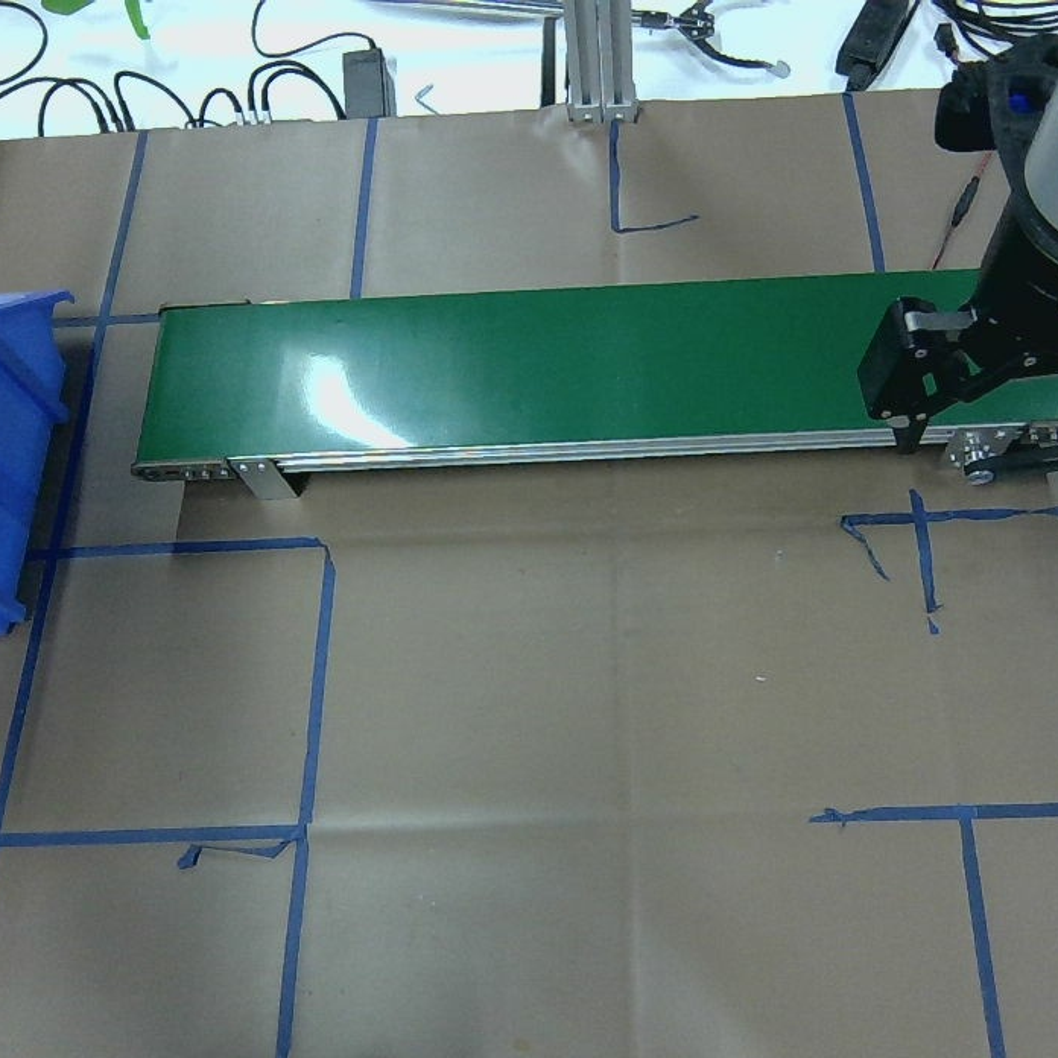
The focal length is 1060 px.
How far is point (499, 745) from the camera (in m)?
0.817
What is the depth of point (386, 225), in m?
1.032
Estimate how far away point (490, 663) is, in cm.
84.1
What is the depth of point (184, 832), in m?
0.799
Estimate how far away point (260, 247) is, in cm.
103.6
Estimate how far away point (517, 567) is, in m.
0.871
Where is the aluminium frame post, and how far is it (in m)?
(599, 55), 0.995 m
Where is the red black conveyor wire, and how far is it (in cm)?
(958, 213), 99.6 cm
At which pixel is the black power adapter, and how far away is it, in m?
(370, 87), 1.208 m
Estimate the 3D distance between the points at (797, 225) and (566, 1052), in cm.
73.8
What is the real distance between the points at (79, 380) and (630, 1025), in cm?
73.9
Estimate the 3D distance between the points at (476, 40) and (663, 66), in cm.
22.1
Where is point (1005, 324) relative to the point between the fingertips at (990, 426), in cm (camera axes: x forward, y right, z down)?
-11.4, -3.6, -2.9
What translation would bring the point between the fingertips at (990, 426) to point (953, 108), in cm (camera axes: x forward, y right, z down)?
-10.4, -5.4, -12.2
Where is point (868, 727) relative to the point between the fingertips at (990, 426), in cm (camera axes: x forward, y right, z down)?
25.4, 0.1, 20.0
